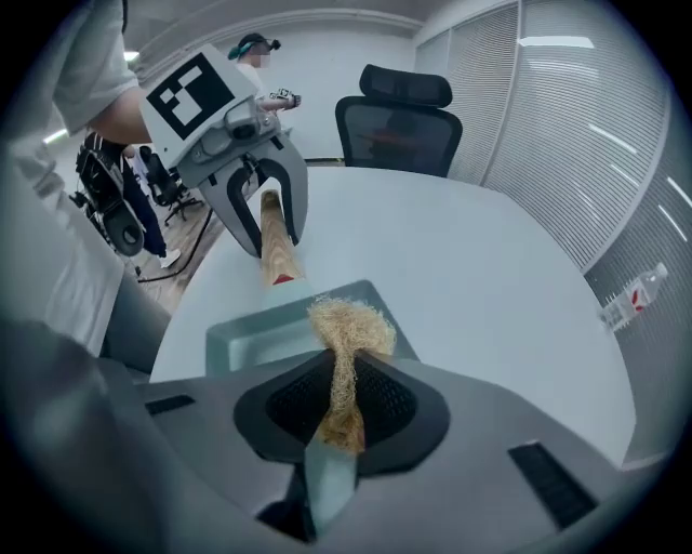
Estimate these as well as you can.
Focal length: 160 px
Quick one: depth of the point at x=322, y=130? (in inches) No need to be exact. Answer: 85 inches
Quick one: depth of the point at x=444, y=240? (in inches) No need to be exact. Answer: 10 inches
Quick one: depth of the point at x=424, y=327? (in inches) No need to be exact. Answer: 6 inches
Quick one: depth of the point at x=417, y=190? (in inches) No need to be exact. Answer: 15 inches
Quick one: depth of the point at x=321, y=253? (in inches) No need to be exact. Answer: 9 inches
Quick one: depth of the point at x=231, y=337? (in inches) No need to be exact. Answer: 5 inches
